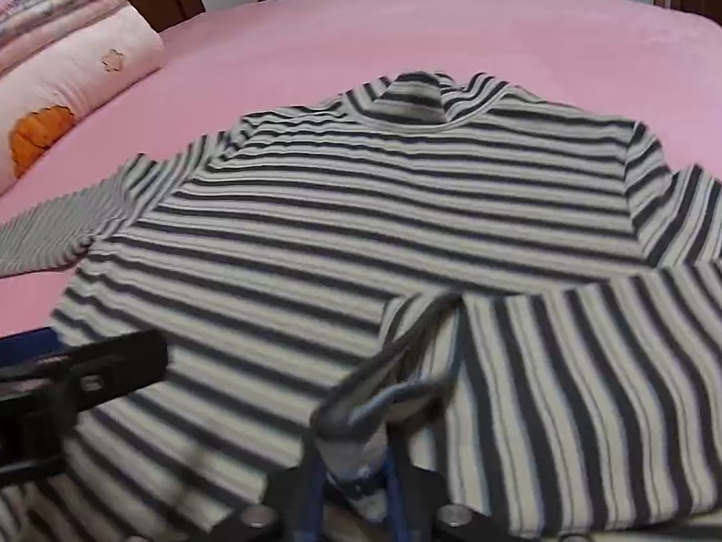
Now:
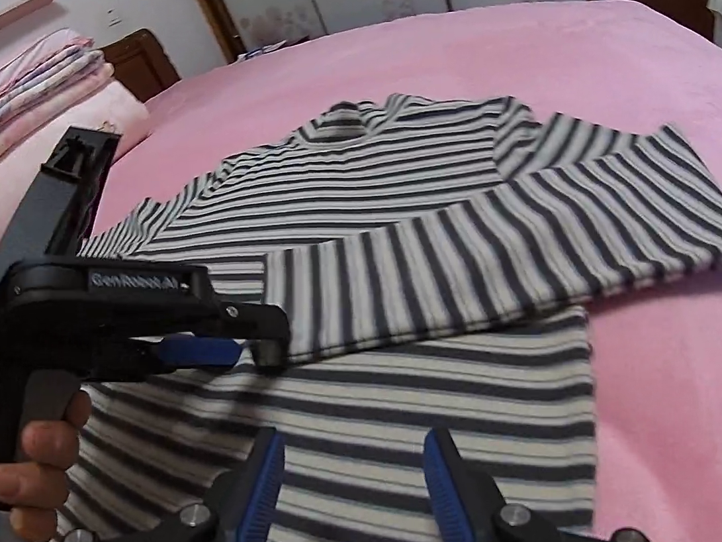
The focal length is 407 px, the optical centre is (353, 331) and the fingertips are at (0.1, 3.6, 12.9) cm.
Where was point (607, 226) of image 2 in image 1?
out of view
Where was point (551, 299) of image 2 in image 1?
[712, 498]
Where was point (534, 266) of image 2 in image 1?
[699, 438]
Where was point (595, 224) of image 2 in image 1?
out of view
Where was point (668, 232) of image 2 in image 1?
out of view
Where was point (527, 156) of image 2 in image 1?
[669, 226]
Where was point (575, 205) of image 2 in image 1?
out of view
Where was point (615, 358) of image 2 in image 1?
out of view
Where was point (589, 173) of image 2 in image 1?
out of view
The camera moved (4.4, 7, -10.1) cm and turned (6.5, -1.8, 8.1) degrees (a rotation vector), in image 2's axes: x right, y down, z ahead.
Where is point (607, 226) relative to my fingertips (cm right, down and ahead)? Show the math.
Same point in image 1: out of view, so can't triangulate
Depth ≈ 19.8 cm
Right of the camera ≈ 14.8 cm
Down from the camera ≈ -6.1 cm
Offset = (right, down, depth) - fingertips = (14.8, -6.1, 19.8) - (0.1, 3.6, 12.9) = (14.7, -9.7, 6.9) cm
Would closing now pinch that exact spot? no
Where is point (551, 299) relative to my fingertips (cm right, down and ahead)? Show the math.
Same point in image 1: (712, 498)
Lens distortion: too large to triangulate
Depth ≈ 18.8 cm
Right of the camera ≈ 10.0 cm
Down from the camera ≈ -1.6 cm
Offset = (right, down, depth) - fingertips = (10.0, -1.6, 18.8) - (0.1, 3.6, 12.9) = (9.9, -5.2, 5.9) cm
Would closing now pinch that exact spot? no
